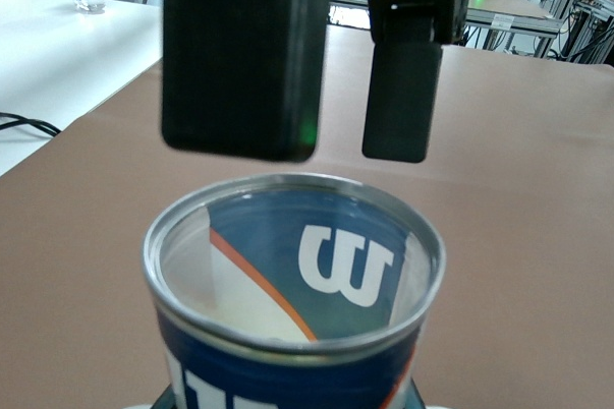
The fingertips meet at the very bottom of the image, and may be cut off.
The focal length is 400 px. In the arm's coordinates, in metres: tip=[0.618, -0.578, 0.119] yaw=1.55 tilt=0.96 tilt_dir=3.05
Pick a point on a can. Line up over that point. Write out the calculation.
Can: pixel (297, 332)
Spot straight below the gripper: (295, 393)
Error right in the image ≈ 0.000 m
Error up in the image ≈ 0.016 m
Image right, in the arm's axes = (cos(yaw), sin(yaw)) = (cos(1.55), sin(1.55)) = (0.021, 1.000)
Image up, in the arm's axes = (-sin(yaw), cos(yaw)) = (-1.000, 0.021)
Move = error right * image right + error up * image up = 0.000 * (0.021, 1.000) + 0.016 * (-1.000, 0.021) = (-0.016, 0.000) m
Goal = tip + move = (0.618, -0.578) + (-0.016, 0.000) = (0.602, -0.578) m
Length of the move = sqrt((-0.016)^2 + 0.000^2) = 0.016 m
Lined up to begin with (within 0.02 m)? 0.016 < 0.02, so yes
